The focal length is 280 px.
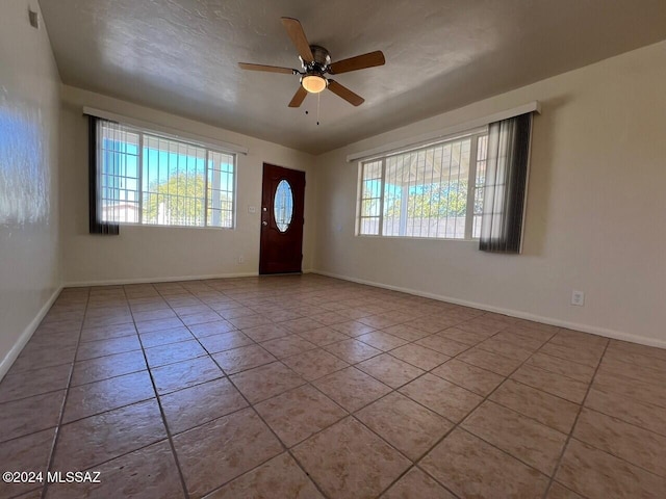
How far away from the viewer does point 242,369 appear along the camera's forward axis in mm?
1665

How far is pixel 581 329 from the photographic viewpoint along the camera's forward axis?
264 cm

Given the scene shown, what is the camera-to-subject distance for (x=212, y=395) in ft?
4.57

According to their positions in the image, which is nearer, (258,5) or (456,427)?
(456,427)

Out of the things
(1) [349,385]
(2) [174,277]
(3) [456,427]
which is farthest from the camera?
(2) [174,277]

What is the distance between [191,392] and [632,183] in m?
3.72

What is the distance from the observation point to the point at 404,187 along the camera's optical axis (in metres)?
4.27

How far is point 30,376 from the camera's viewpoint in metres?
1.48

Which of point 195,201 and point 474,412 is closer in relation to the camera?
point 474,412

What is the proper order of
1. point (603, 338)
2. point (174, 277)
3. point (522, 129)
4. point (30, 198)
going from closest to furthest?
point (30, 198), point (603, 338), point (522, 129), point (174, 277)

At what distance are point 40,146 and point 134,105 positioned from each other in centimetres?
190

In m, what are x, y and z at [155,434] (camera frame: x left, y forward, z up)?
(0.72, 1.11, -0.74)

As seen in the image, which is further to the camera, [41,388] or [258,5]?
[258,5]

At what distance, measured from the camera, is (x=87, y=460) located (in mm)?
972

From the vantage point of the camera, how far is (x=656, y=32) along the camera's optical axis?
7.12 ft

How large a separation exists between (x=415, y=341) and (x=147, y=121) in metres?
4.53

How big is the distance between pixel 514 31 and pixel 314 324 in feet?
9.69

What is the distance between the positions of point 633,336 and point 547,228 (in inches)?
45.0

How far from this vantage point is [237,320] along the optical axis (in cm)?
257

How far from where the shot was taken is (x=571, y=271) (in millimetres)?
2705

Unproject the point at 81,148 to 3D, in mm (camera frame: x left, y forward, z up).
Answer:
(3230, 3541, 1304)

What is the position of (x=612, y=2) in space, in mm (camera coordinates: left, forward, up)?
(-1927, 1900, 1705)

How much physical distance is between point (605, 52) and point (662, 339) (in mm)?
2507
